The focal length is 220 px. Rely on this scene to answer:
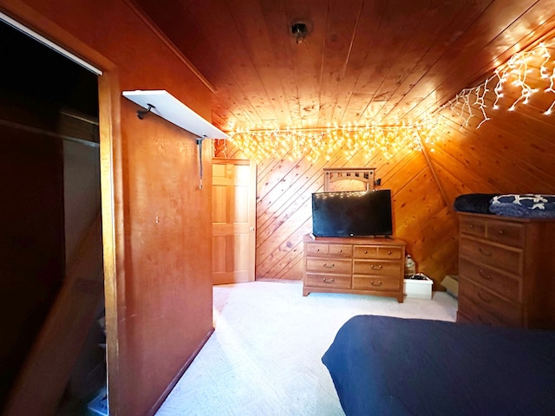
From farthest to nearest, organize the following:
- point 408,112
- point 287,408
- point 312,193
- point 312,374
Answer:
point 312,193 > point 408,112 > point 312,374 > point 287,408

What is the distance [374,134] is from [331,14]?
241 cm

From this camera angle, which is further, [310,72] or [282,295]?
[282,295]

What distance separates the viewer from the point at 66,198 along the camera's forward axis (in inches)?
57.8

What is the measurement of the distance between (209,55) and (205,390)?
2.46 m

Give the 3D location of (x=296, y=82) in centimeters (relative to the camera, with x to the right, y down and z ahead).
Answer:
(17, -114, 196)

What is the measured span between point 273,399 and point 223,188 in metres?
2.70

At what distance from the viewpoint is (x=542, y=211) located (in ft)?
4.85

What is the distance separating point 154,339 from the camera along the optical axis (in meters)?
1.39

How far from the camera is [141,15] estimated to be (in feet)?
3.90

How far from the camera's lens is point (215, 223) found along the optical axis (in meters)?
3.48

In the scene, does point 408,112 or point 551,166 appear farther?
point 408,112

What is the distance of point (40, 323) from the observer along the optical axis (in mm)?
1341

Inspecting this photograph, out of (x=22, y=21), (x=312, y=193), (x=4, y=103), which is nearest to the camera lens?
(x=22, y=21)

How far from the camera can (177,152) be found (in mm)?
1577

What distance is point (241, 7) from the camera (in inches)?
45.6

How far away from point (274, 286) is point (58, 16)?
335cm

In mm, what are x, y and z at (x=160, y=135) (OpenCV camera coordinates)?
(-763, -474, 1410)

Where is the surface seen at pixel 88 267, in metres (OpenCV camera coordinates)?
(-1.31, 0.41, 1.49)

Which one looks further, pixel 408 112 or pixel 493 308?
pixel 408 112

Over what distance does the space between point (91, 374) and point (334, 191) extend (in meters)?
3.27

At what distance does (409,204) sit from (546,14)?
2.43 meters

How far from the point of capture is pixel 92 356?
57.2 inches
